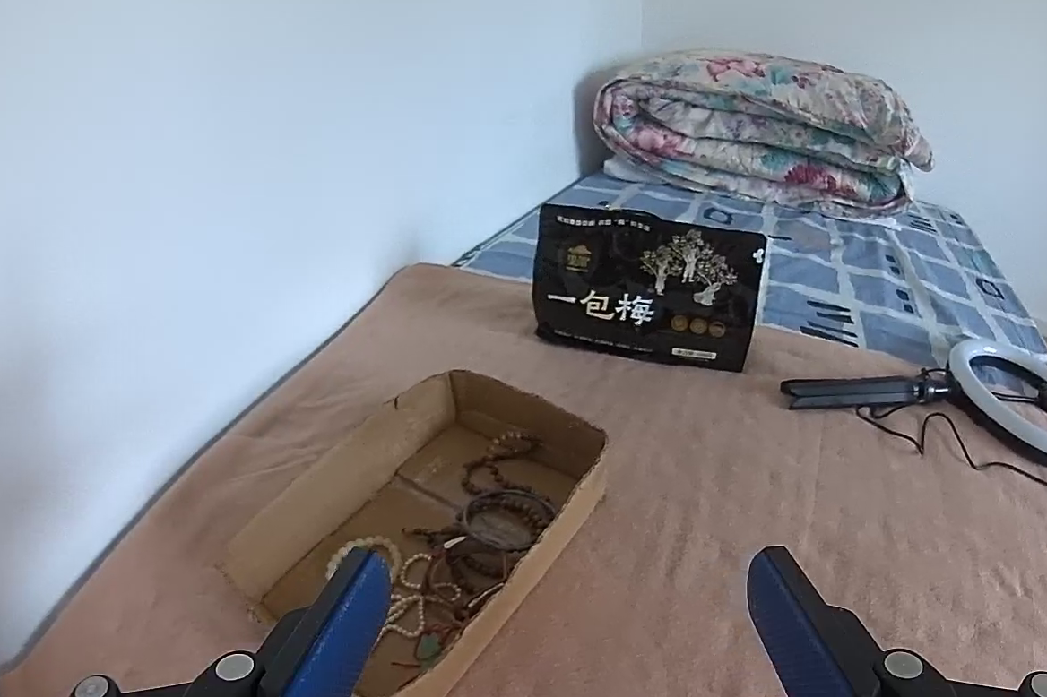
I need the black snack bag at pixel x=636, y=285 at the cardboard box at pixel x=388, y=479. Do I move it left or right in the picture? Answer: left
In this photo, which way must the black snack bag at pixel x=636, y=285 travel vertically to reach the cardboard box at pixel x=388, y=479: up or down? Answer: down
